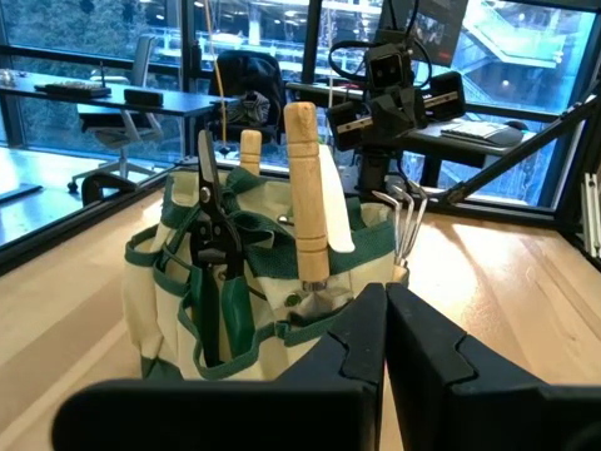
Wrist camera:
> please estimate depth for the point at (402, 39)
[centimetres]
58.9 centimetres
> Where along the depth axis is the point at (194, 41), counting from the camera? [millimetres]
3454 millimetres
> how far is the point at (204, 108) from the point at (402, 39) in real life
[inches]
69.9 inches
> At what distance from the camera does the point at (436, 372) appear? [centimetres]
6.0 centimetres
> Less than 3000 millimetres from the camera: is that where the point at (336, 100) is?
yep
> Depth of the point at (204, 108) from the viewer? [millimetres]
2206 millimetres
